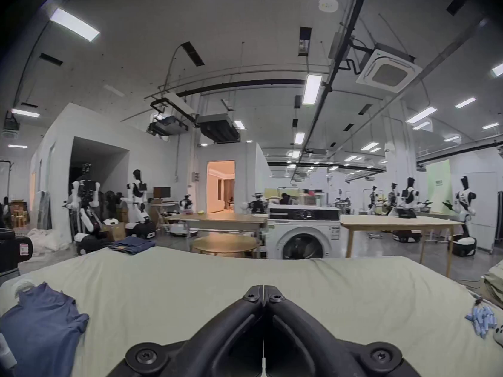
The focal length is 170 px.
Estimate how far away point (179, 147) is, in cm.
560.5
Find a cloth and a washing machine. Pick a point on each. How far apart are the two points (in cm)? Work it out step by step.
Cloth: at (132, 245), depth ≈ 85.5 cm
Washing machine: at (299, 231), depth ≈ 129.0 cm
Difference across the image ≈ 110.9 cm
Depth difference = 129.0 − 85.5 = 43.5 cm
Distance = √(difference across the image² + depth difference²) = √(110.9² + 43.5²) = 119.1 cm
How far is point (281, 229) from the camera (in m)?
1.305
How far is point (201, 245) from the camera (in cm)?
167.0
